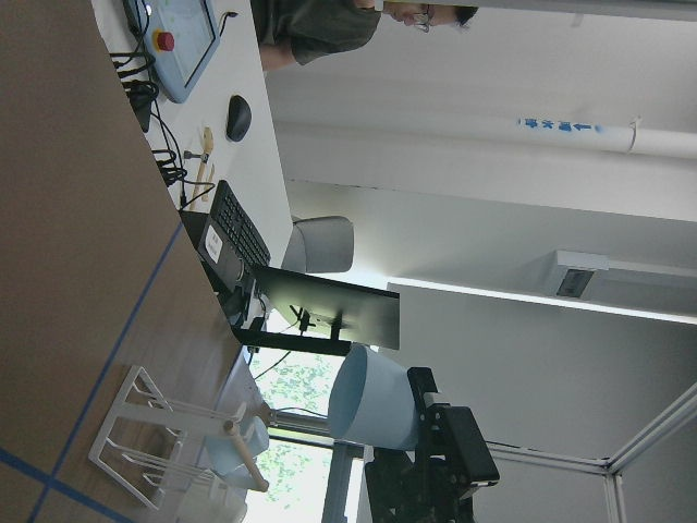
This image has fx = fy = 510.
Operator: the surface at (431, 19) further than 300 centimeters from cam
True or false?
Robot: false
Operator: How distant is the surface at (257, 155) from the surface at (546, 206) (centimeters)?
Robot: 145.9 centimeters
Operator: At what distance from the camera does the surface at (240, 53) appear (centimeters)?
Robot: 120.3 centimeters
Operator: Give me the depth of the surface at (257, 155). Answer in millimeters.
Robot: 1400 millimeters
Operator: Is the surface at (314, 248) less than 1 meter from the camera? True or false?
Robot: false
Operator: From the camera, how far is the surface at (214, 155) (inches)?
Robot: 44.4 inches
